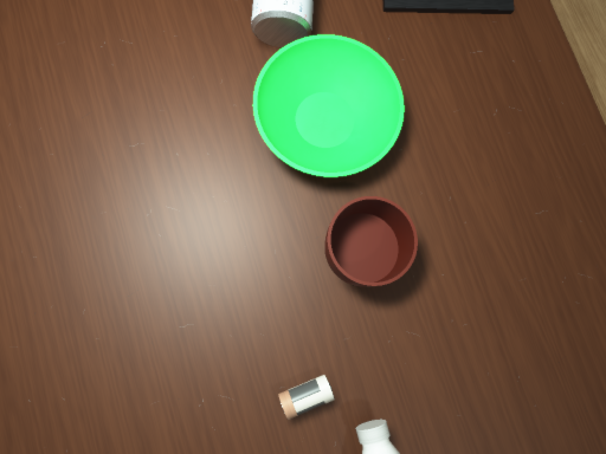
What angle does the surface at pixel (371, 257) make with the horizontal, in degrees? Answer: 0°
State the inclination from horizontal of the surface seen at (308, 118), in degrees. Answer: 0°
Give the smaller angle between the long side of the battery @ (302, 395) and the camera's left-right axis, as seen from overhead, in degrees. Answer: 22°
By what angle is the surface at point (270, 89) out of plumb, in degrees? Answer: 41°
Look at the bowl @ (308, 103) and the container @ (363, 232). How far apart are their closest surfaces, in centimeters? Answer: 3 cm
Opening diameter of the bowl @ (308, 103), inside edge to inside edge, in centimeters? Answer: 15 cm
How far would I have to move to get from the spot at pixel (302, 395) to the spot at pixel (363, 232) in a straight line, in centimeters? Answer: 18 cm
